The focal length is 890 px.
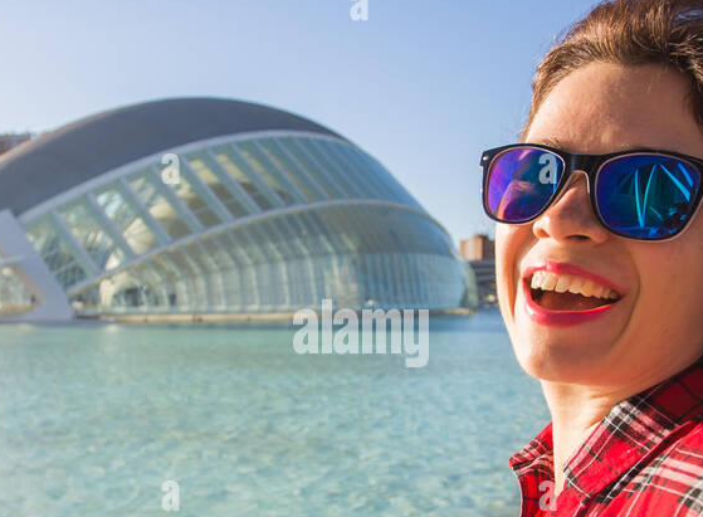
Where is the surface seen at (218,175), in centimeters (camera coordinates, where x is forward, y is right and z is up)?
(4027, -585, 353)

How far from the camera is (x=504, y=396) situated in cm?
1539

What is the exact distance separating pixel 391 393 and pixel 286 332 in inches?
740

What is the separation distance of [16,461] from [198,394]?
5980mm

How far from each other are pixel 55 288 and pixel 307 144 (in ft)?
47.1

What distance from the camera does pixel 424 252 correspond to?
4808 centimetres

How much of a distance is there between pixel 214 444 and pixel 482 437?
3.41m

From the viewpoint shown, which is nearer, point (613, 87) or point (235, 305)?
point (613, 87)

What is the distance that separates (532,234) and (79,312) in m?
39.0

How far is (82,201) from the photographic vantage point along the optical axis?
38.4 meters

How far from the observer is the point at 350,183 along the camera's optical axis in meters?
44.7

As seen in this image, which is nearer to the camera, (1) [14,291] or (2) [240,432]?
(2) [240,432]

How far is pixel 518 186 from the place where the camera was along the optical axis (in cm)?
133

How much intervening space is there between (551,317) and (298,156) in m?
42.7

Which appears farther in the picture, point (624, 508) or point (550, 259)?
point (550, 259)

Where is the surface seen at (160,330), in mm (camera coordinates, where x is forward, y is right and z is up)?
(35833, -7662, -2912)

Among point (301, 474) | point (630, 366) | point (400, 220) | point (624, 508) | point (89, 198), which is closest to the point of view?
point (624, 508)

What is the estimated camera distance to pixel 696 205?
1.18 metres

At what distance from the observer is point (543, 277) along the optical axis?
1239mm

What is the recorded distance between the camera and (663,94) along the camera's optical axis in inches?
49.9

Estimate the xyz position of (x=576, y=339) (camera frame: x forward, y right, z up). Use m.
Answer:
(1.17, 0.30, -0.11)

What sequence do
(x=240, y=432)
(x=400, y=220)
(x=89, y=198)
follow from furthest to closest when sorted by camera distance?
(x=400, y=220), (x=89, y=198), (x=240, y=432)

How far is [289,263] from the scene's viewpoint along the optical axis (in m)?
41.8
